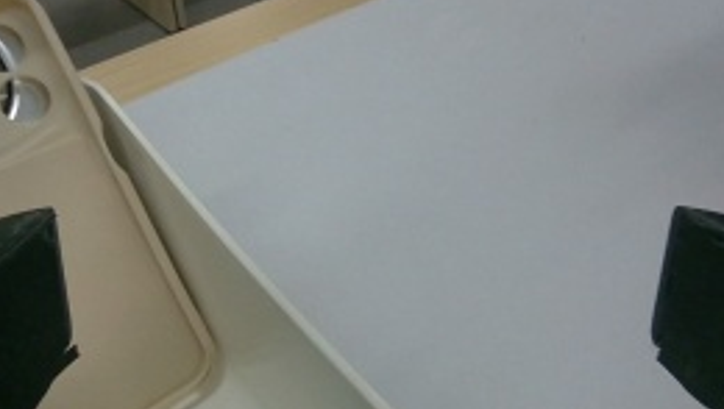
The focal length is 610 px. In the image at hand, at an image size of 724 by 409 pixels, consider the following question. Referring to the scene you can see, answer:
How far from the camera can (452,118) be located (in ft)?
1.248

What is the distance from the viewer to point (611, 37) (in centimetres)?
45.1

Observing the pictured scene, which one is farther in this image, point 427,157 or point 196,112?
point 196,112

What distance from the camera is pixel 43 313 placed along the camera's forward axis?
0.080m

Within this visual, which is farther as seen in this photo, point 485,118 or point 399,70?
point 399,70

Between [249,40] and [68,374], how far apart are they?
334 millimetres

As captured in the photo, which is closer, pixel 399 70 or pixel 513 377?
pixel 513 377

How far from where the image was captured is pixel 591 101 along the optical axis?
395mm

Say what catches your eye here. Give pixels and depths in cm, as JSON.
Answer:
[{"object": "long white bin", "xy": [279, 324], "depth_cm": 16.4}, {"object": "beige phone case", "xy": [40, 179], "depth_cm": 21.4}]

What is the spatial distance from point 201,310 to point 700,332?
18.4 cm

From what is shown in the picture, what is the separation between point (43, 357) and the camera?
8.0 cm

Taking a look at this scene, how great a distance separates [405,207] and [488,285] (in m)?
0.062

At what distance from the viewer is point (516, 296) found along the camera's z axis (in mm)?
282

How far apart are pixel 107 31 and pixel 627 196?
5.935ft

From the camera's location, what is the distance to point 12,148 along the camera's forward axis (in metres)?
0.211

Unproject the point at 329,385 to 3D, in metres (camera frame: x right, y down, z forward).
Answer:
(-0.009, 0.046, 0.157)

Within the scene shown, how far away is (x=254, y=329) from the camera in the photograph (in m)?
0.185

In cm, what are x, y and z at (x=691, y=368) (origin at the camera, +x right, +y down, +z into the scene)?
(4.6, 2.3, 8.9)
